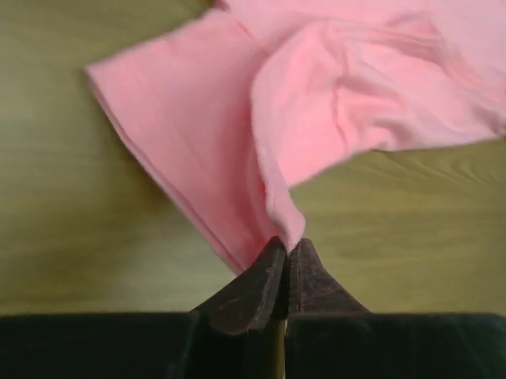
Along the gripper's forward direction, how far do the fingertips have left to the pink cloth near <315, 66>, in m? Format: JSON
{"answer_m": 0.131}
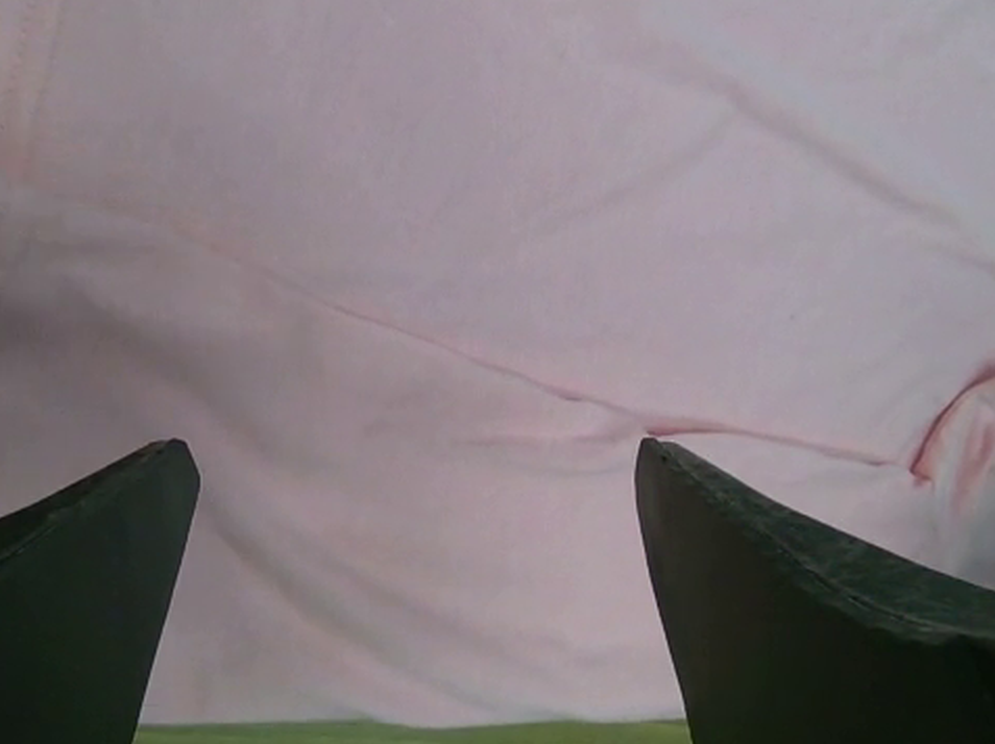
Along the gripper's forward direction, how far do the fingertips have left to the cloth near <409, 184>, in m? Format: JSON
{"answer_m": 0.090}
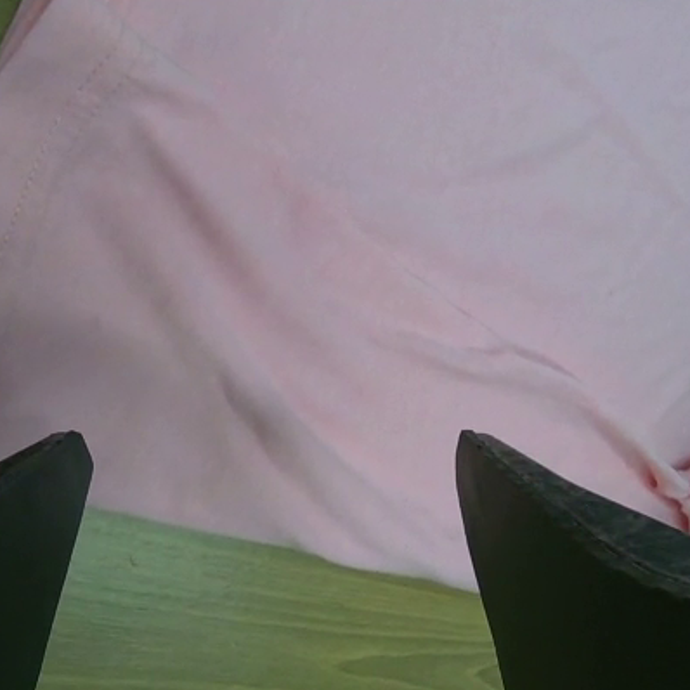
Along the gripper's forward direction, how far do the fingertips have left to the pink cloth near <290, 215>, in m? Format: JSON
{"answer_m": 0.091}
